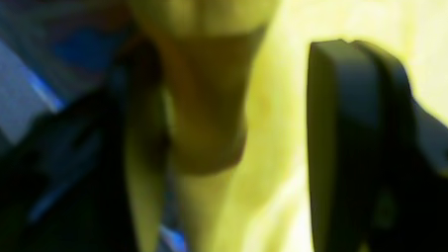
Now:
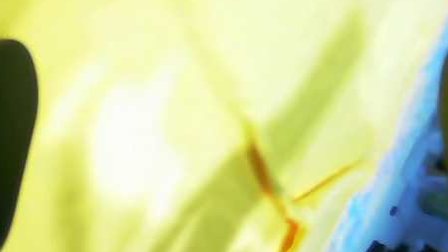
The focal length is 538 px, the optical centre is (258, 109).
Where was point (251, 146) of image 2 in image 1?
out of view
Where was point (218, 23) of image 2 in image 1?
hidden
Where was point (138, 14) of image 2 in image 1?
hidden
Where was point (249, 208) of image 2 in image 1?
out of view
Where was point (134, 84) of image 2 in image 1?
hidden
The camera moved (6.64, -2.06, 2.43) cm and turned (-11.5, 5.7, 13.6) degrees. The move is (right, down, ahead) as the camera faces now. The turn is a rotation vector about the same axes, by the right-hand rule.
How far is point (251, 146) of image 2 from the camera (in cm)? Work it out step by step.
In image 1: out of view, so can't triangulate
Estimated depth: about 34.7 cm
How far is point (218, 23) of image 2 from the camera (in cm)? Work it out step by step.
In image 1: hidden, so can't triangulate
Estimated depth: about 25.8 cm
